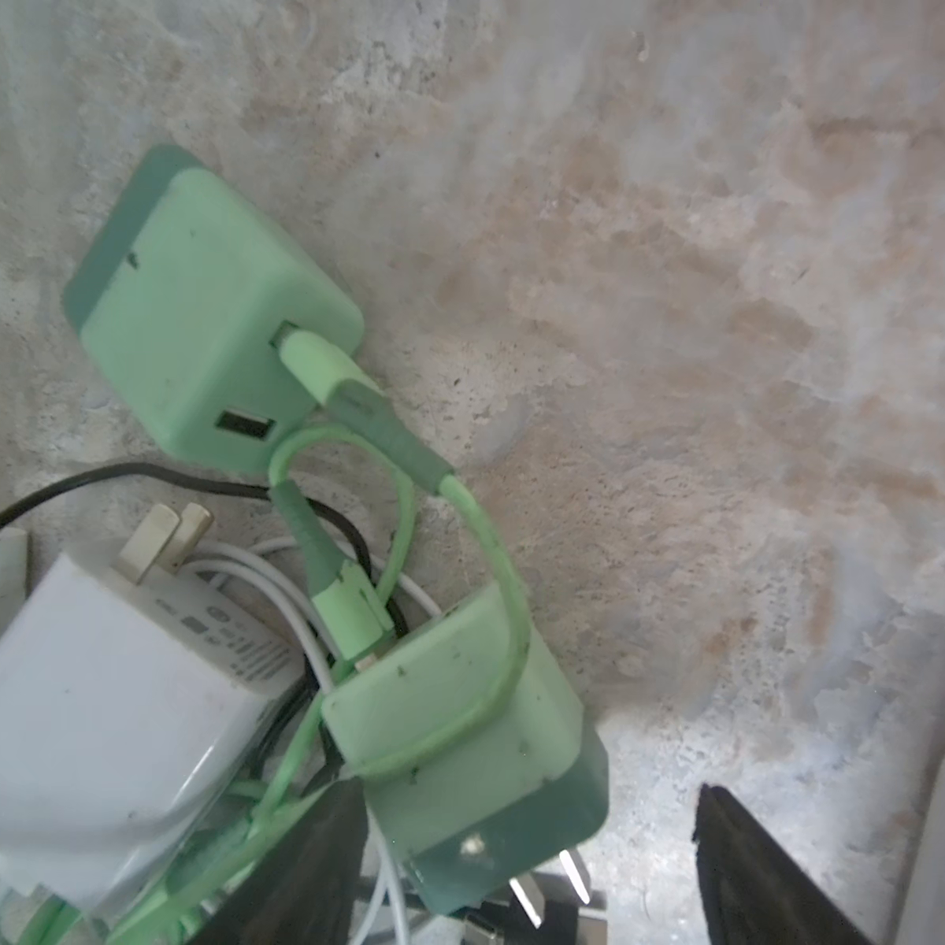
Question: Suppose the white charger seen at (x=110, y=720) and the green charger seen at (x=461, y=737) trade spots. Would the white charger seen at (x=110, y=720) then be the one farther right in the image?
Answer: yes

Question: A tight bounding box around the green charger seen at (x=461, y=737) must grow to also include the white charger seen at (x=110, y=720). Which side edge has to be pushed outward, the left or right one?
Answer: left

